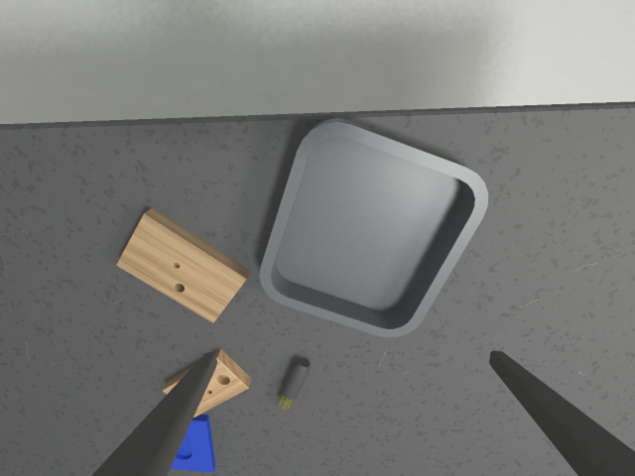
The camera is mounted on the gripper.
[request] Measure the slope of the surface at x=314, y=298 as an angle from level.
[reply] 90°.
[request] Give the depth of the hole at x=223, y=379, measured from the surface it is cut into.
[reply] 0.3 inches.
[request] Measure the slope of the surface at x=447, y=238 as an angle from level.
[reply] 89°.
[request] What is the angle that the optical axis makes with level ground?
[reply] 66°.
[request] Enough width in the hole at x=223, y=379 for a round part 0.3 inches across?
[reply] Yes.
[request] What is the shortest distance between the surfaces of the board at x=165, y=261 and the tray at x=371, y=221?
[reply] 0.6 inches.
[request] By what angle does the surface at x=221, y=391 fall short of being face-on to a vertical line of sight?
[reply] 0°.
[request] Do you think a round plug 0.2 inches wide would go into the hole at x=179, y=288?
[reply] Yes.
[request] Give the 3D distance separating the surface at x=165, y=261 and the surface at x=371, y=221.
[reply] 6.3 inches.
